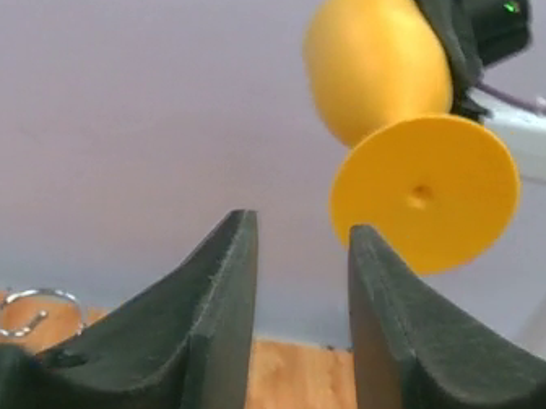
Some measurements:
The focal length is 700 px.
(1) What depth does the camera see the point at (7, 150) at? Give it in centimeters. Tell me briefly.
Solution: The range from the camera to the point at (7, 150) is 92.4 cm.
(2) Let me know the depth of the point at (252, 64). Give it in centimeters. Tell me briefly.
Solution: Along the camera's viewing axis, the point at (252, 64) is 87.0 cm out.
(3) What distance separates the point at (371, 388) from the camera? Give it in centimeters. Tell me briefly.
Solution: Seen from the camera, the point at (371, 388) lies at a depth of 9.5 cm.
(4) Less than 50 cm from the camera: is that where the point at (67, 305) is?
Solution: No
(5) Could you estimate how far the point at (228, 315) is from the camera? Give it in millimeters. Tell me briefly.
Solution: The distance from the camera to the point at (228, 315) is 102 mm.
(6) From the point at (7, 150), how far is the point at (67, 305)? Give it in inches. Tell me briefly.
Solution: The estimated distance from the point at (67, 305) to the point at (7, 150) is 8.6 in.
